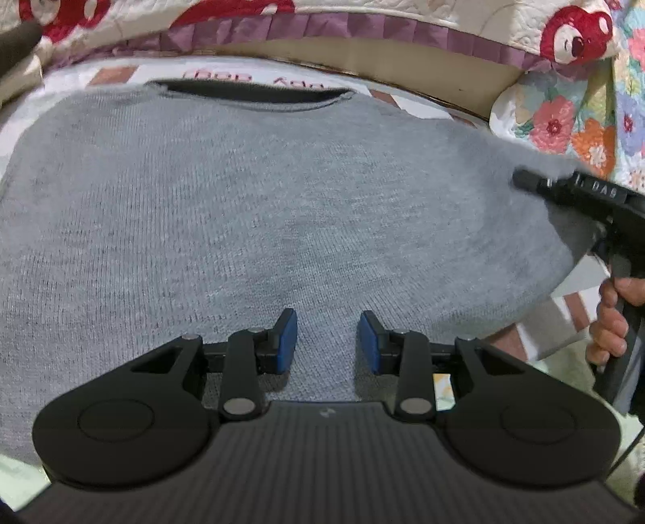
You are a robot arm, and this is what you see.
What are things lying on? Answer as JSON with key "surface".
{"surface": "patterned bedding"}
Does the surface at x=148, y=28 fall at a range of less than 20 cm from the camera?
no
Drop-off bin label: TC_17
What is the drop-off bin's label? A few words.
It is TC_17.
Which object lies further away from the lens, the floral quilt at pixel x=572, y=120 or the purple frill at pixel x=363, y=28?
the floral quilt
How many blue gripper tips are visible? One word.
Two
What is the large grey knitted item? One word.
Garment
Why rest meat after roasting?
Resting lets the juices settle so that less runs out when the meat is cut.
